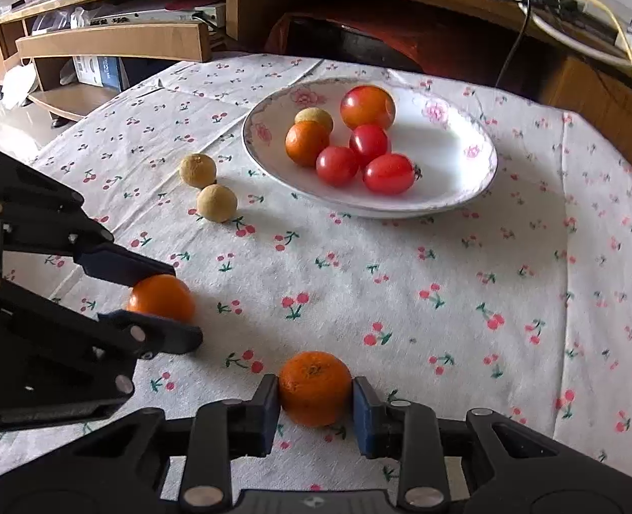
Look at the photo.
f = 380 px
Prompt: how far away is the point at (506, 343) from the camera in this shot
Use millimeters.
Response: The depth is 181 mm.

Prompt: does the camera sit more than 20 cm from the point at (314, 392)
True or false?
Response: false

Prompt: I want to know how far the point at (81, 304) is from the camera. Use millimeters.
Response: 193 mm, roughly.

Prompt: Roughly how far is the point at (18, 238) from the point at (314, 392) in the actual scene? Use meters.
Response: approx 0.134 m

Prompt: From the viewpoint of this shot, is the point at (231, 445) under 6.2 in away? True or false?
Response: true

